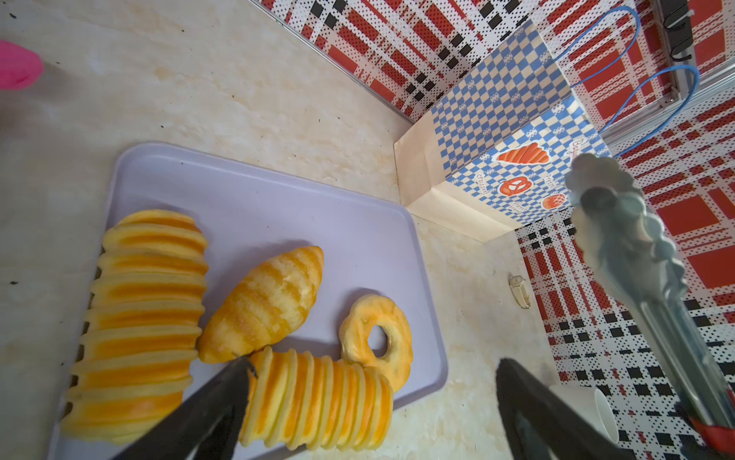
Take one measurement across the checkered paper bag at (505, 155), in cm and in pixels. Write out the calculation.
True size ~ 30.1 cm
Opposite edges: (448, 92), (556, 211)
Size in pixels = sqrt((556 - 448)**2 + (211 - 92)**2) = 161 px
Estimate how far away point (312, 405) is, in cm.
21.0
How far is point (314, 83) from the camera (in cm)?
45.3
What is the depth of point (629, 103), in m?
0.648
